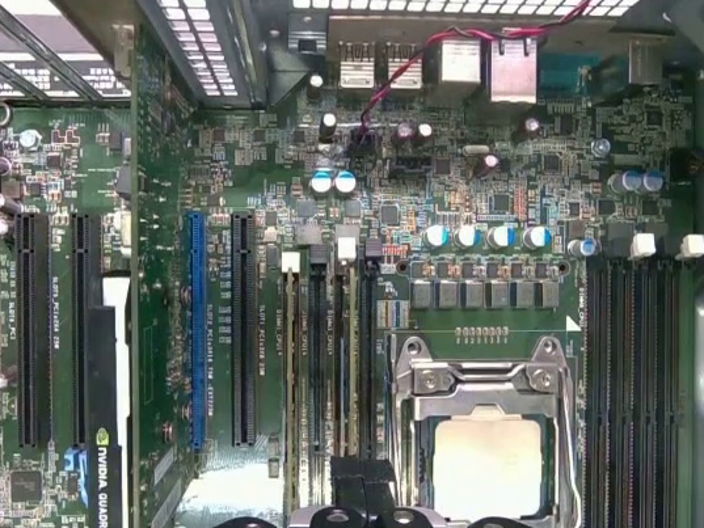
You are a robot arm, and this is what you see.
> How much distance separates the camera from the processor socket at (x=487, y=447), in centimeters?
20.5 cm.
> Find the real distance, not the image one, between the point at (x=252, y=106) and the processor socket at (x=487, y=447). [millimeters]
164 mm.
